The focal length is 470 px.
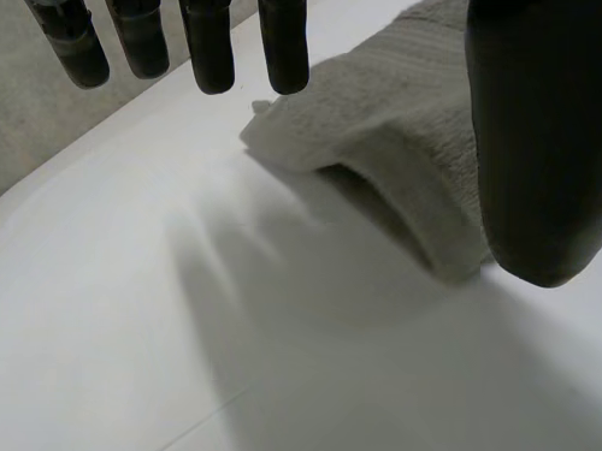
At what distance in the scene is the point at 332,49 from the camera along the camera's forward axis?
0.390 m

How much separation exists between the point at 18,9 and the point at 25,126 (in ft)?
0.458

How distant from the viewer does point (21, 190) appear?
1.869ft

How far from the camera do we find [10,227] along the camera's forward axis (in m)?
0.458

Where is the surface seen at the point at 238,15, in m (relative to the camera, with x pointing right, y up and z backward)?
(-0.083, 0.281, -0.616)

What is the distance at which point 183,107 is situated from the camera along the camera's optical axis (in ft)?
1.506

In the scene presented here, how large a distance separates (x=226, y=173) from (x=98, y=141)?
0.987ft

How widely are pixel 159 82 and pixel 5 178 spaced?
9.33 inches

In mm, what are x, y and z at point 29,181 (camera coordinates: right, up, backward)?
(-343, 56, -584)

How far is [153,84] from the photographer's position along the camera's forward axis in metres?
0.607

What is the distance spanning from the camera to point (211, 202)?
0.290m

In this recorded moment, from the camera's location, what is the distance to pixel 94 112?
0.605m

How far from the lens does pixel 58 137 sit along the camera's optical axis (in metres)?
0.602

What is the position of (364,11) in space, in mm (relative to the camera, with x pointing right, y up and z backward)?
(57, 194, -420)

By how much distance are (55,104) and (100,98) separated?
0.054 metres

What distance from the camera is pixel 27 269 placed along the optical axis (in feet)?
1.182
